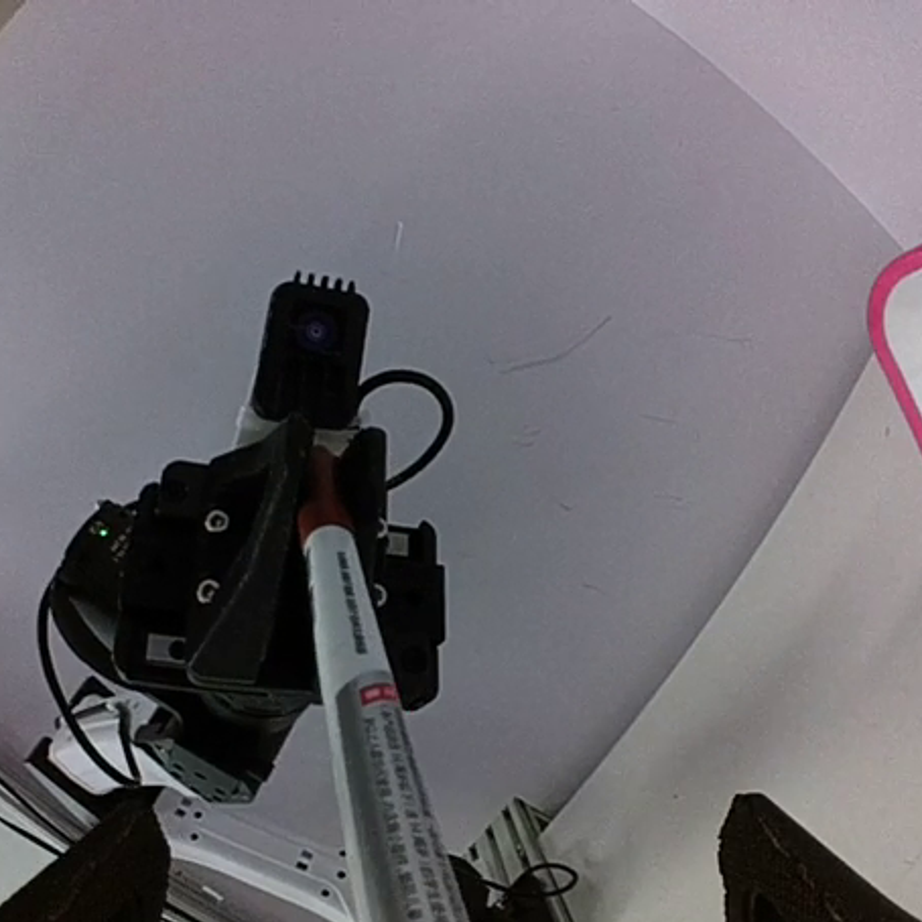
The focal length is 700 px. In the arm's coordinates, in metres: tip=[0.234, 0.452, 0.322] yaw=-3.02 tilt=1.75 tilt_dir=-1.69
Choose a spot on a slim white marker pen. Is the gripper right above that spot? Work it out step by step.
Slim white marker pen: at (362, 701)
Spot straight below the gripper: right of the image
Error right in the image ≈ 0.010 m, after correcting for the viewing angle (in raw pixels, the point is left of the landing spot)
Error up in the image ≈ 0.002 m
Image right, in the arm's axes = (cos(yaw), sin(yaw)) = (cos(-3.02), sin(-3.02)) = (-0.993, -0.121)
Image up, in the arm's axes = (-sin(yaw), cos(yaw)) = (0.121, -0.993)
Move = error right * image right + error up * image up = 0.010 * (-0.993, -0.121) + 0.002 * (0.121, -0.993) = (-0.010, -0.003) m
Goal = tip + move = (0.234, 0.452) + (-0.010, -0.003) = (0.224, 0.449) m
Distance to move = sqrt((-0.010)^2 + (-0.003)^2) = 0.010 m
Lined up (within 0.02 m)? 0.010 < 0.02, so yes
